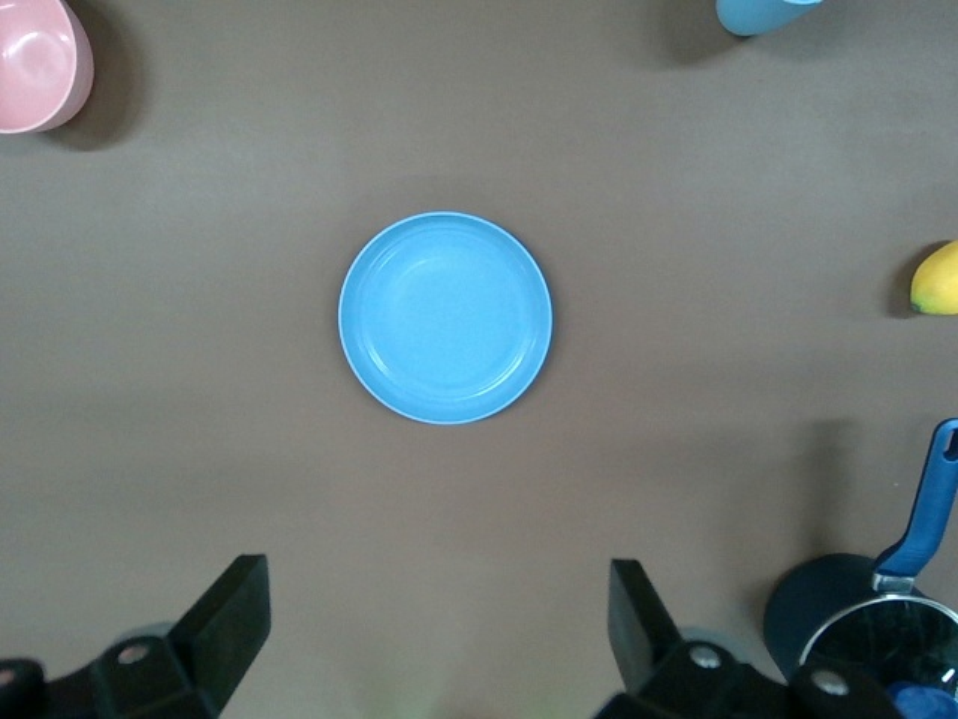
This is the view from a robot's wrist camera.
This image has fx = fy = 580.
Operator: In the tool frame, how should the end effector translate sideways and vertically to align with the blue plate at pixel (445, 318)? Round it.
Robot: 1 inch left / 2 inches up.
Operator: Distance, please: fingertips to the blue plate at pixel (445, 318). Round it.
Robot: 16 inches.
